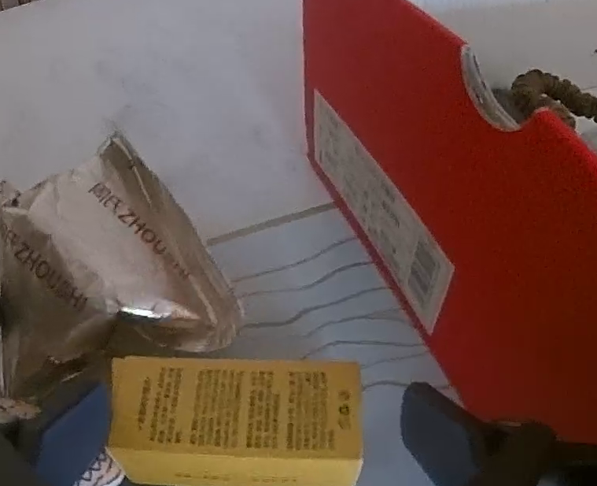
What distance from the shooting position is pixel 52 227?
182mm

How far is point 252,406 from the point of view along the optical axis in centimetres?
15.8

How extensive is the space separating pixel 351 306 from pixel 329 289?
0.035 ft

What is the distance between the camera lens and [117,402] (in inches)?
6.16

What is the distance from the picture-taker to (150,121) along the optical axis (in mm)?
292

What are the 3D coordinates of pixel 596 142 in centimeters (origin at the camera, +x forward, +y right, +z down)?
(22.6, 12.8, -4.3)

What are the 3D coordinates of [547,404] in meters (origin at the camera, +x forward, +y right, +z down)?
(0.142, 0.067, 0.042)

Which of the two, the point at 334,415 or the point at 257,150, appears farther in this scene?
the point at 257,150

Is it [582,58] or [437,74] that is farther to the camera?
[582,58]

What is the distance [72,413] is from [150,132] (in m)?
0.20

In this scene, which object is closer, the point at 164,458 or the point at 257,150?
the point at 164,458

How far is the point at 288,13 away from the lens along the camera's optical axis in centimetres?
37.1

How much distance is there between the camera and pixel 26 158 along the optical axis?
275mm

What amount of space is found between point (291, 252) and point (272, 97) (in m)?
0.11

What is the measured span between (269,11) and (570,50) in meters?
0.20

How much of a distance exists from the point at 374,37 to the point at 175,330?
0.11 metres

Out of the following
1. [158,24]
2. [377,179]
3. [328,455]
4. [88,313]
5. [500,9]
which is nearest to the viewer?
[328,455]

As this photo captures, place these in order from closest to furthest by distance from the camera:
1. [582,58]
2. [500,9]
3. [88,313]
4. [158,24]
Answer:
1. [88,313]
2. [500,9]
3. [582,58]
4. [158,24]

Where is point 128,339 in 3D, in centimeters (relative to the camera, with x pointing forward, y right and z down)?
(18.4, -5.5, 3.1)

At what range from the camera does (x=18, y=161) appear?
27.3 cm

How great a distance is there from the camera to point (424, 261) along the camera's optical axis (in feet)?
0.62

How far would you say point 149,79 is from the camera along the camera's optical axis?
31.8cm

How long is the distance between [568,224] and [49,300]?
0.501 ft
